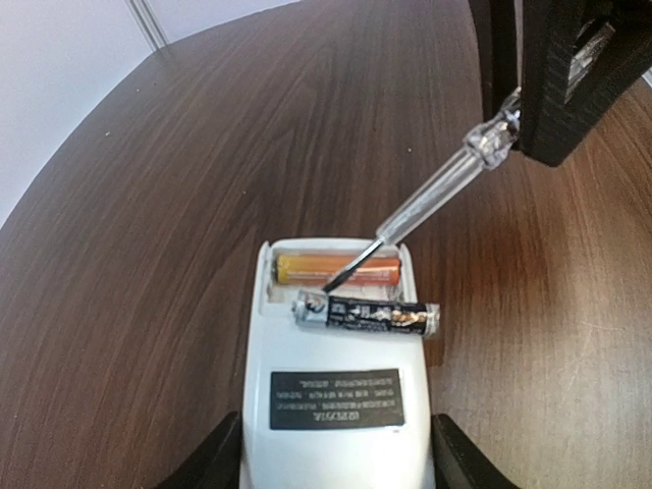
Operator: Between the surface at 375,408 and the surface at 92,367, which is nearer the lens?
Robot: The surface at 375,408.
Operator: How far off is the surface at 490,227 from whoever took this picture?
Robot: 13.5 cm.
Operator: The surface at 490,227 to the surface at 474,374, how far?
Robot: 6.3 cm.
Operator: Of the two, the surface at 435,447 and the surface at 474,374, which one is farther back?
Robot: The surface at 474,374.
